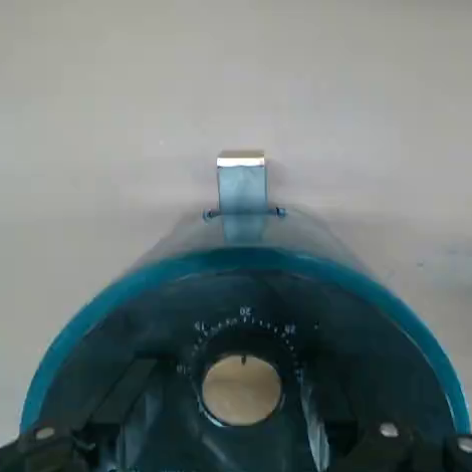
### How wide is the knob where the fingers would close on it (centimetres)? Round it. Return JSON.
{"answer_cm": 3}

